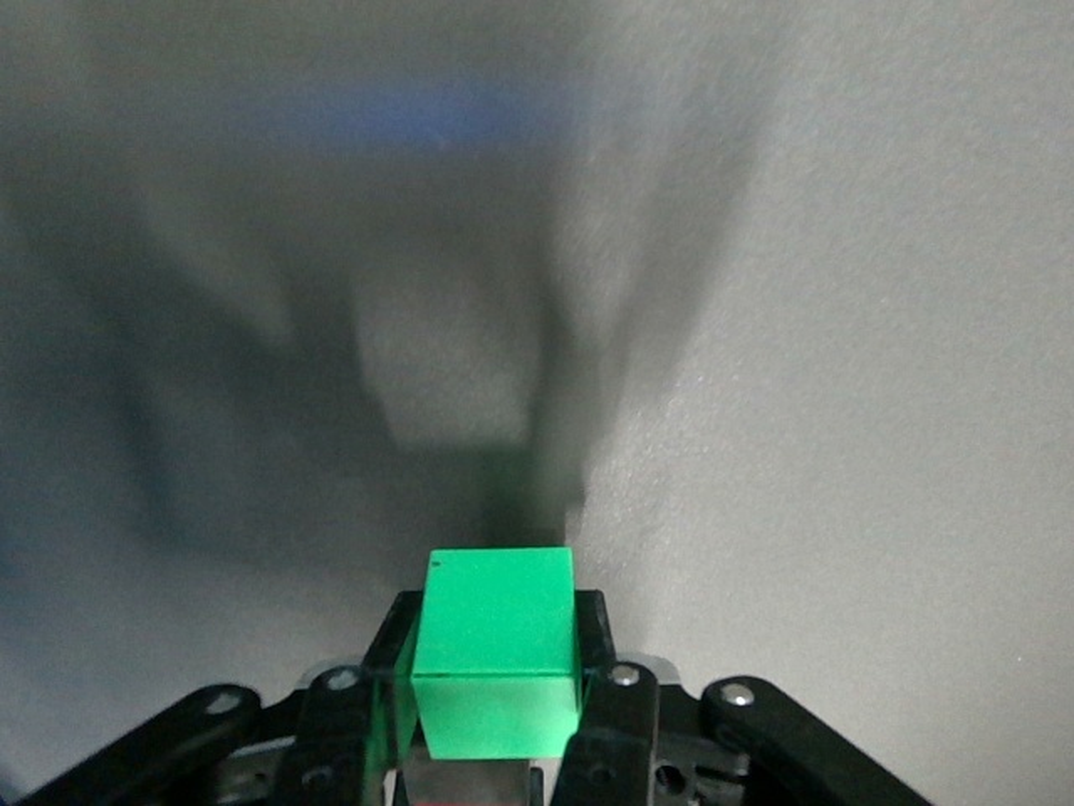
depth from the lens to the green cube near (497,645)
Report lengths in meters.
0.125 meters from the camera.
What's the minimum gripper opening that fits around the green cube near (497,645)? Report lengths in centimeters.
My estimate is 3.1 centimeters.
